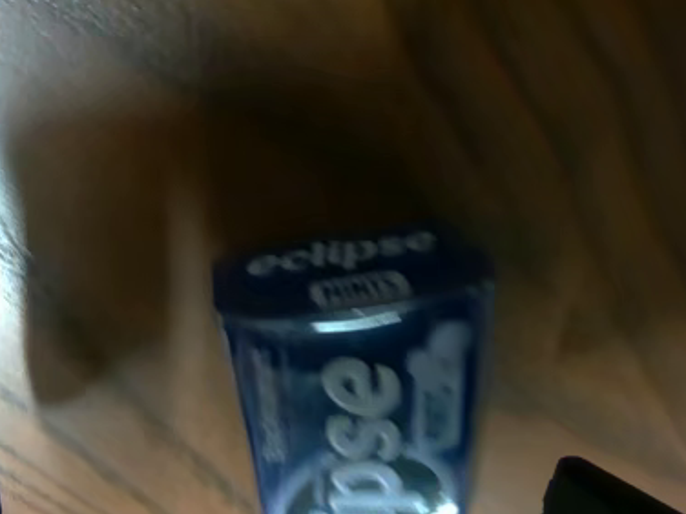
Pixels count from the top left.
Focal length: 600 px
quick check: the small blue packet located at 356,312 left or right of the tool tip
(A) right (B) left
A
